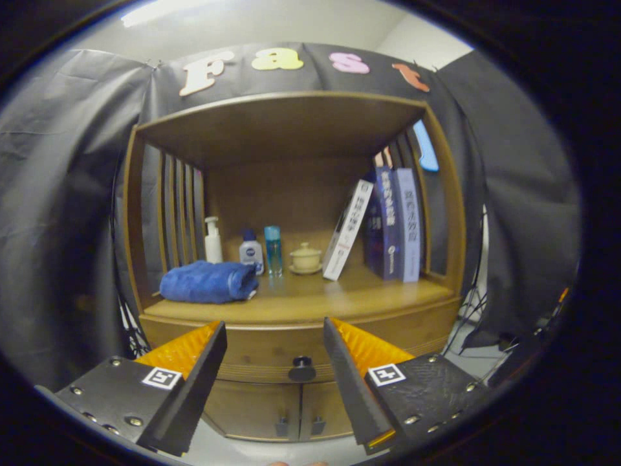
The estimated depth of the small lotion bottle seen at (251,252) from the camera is 52.9 centimeters.
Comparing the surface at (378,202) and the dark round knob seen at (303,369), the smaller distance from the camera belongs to the dark round knob seen at (303,369).
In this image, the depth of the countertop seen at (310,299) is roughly 33.2 centimeters.
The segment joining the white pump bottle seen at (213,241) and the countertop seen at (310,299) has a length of 31.5 centimeters.
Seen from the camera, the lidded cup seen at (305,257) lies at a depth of 50.7 centimeters.
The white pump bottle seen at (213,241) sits 49.8 centimeters from the camera.
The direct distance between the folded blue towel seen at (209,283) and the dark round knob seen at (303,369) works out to 21.2 centimeters.
